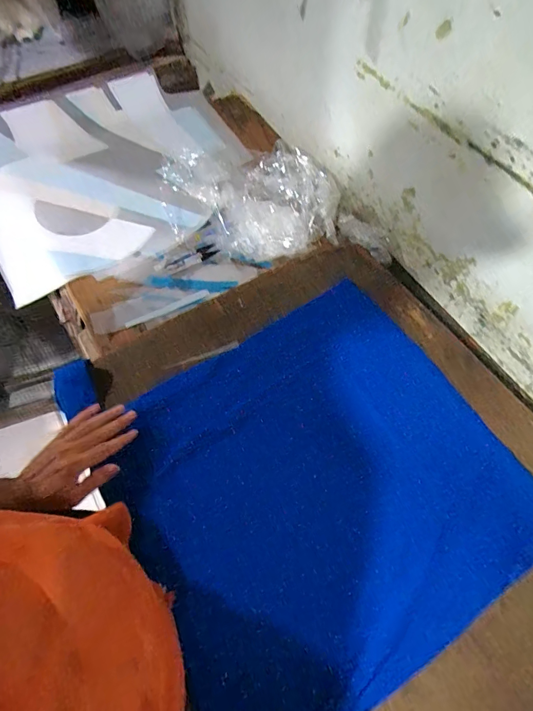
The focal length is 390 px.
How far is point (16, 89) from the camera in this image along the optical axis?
1.004m

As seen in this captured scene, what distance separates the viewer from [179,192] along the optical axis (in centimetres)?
81.3

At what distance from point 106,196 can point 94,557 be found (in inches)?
30.04

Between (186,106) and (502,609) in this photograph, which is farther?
(186,106)

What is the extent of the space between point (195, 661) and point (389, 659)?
0.239 metres

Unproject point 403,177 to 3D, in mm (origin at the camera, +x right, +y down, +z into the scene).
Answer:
(248, -321, 698)

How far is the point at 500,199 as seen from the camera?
22.37 inches

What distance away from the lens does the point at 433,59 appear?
21.80 inches

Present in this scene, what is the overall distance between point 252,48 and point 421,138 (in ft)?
2.307

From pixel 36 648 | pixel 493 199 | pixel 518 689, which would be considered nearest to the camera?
pixel 36 648

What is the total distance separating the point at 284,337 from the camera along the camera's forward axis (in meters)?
0.648

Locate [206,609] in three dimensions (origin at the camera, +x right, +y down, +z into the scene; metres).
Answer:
(-0.080, 0.338, 0.516)

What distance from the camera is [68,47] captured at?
3.474 feet

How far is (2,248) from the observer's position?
1042mm

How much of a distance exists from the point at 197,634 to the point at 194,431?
0.260 meters

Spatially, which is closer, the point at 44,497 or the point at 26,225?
the point at 44,497

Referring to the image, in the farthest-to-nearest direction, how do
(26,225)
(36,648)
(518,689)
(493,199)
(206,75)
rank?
1. (206,75)
2. (26,225)
3. (493,199)
4. (518,689)
5. (36,648)

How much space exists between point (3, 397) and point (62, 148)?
101.5 cm

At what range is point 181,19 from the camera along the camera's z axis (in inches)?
43.17

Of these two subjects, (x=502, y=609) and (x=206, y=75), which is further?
(x=206, y=75)

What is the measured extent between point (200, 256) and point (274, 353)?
0.286 meters

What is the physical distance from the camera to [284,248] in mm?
790

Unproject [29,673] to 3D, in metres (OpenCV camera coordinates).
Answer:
(-0.144, 0.194, 0.236)
